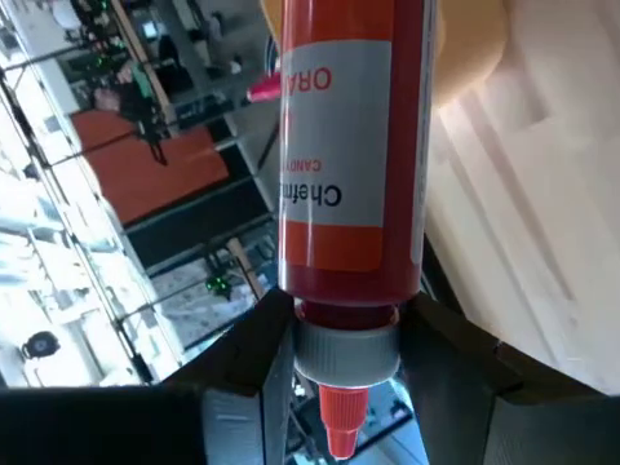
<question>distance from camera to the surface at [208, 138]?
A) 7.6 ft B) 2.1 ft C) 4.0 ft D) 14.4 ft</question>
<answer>D</answer>
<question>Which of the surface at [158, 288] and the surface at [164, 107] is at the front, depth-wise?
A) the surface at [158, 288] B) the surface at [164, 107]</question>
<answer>B</answer>
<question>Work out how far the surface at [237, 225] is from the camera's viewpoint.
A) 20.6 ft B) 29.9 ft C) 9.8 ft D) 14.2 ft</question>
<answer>D</answer>
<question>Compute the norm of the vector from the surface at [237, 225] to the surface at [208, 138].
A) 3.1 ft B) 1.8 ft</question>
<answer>A</answer>
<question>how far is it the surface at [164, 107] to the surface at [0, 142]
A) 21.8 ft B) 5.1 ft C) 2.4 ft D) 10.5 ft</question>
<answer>B</answer>
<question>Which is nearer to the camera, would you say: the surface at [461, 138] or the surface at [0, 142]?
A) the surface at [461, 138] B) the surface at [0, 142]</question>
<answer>A</answer>
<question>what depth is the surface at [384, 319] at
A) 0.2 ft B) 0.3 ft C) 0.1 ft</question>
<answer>B</answer>
